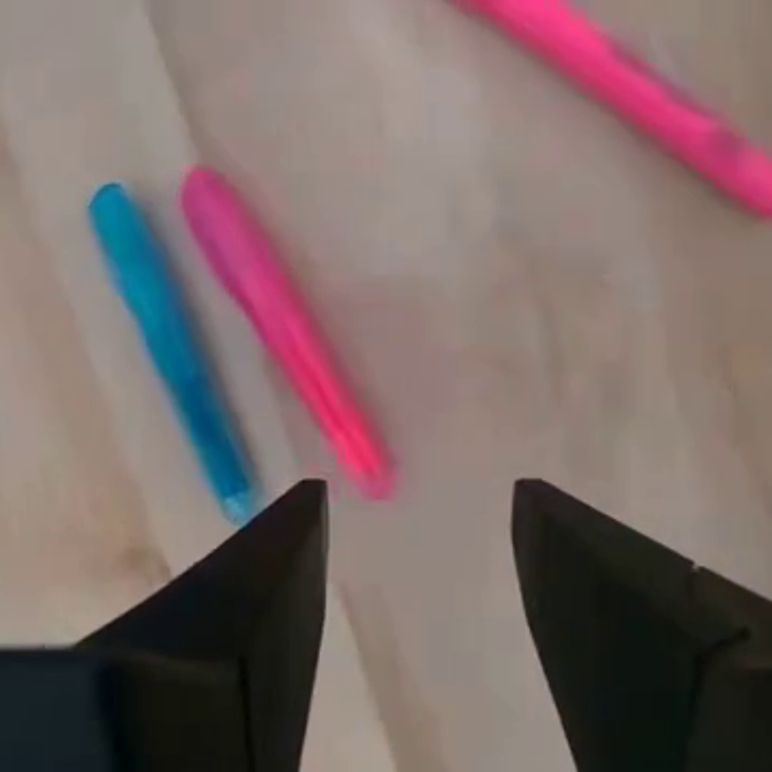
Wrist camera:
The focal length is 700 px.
Input: In 'from the camera, the blue marker at pixel column 136, row 260 is on the ___ of the pink marker at pixel column 603, row 67', which option is correct, right or left? Format: JSON
Output: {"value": "left"}
Input: If the photo were a map with north at the top, would the blue marker at pixel column 136, row 260 be north of the pink marker at pixel column 603, row 67? Format: JSON
Output: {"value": "no"}
Input: If I put my fingers on the right side of the blue marker at pixel column 136, row 260, from the camera's view, are they between the blue marker at pixel column 136, row 260 and the pink marker at pixel column 603, row 67? Format: JSON
Output: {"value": "yes"}
